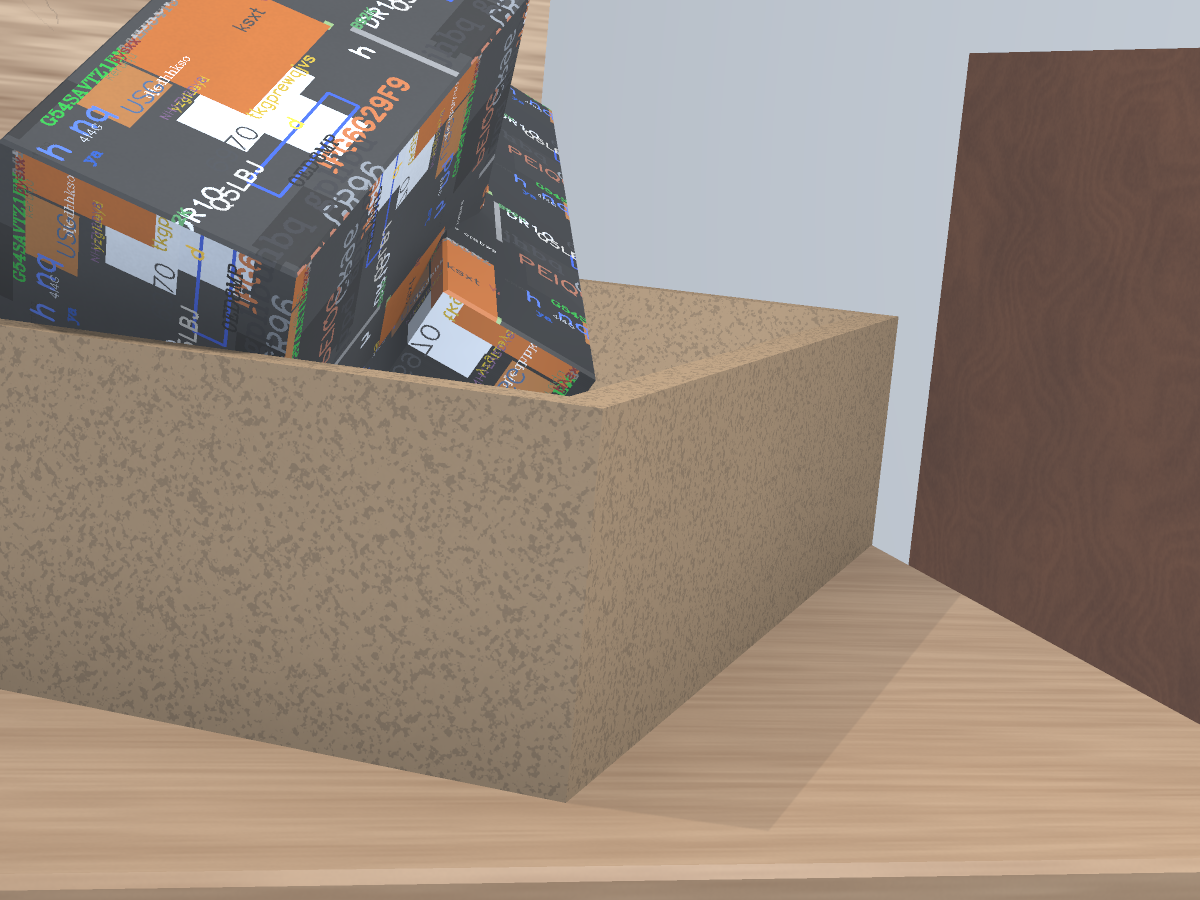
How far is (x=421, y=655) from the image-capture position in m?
0.387

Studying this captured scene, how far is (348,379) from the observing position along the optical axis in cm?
38.5

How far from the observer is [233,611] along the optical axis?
399 mm

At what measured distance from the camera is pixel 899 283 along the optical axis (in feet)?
14.345

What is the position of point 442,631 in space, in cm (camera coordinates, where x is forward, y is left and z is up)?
(38.5, 3.0, -3.4)

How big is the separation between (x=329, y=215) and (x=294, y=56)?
0.162 feet

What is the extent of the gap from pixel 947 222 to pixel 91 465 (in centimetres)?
400.0

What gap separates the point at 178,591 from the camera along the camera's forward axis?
402 millimetres

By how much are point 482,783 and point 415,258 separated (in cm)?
14.1

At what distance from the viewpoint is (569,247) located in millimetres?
538

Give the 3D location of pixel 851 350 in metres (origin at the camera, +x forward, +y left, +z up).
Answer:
(0.585, -0.072, 0.029)

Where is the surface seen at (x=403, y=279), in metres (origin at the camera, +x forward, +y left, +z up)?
(0.472, 0.046, 0.040)

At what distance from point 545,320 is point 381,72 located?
7.6 centimetres

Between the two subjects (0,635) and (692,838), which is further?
(0,635)

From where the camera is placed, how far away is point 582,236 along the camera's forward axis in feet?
16.214

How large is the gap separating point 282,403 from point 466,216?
12.7 cm

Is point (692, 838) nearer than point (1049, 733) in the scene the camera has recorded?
Yes

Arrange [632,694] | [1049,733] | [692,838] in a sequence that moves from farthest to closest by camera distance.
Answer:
1. [1049,733]
2. [632,694]
3. [692,838]

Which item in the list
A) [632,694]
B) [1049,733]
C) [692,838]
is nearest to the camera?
[692,838]

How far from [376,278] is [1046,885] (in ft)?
0.629

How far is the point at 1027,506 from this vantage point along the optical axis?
101.9 centimetres

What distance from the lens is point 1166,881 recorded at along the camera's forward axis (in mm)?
380

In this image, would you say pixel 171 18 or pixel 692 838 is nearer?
pixel 692 838
